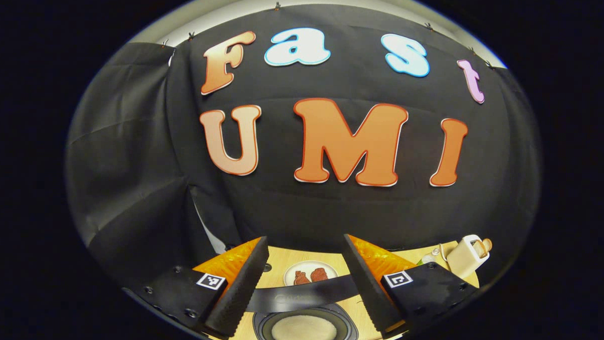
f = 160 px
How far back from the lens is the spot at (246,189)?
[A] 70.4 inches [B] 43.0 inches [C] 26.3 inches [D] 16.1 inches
[C] 26.3 inches
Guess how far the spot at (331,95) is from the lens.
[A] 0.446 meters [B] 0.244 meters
[A] 0.446 meters
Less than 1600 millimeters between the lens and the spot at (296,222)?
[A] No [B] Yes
[B] Yes
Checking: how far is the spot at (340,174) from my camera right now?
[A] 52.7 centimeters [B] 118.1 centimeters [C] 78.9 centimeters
[A] 52.7 centimeters
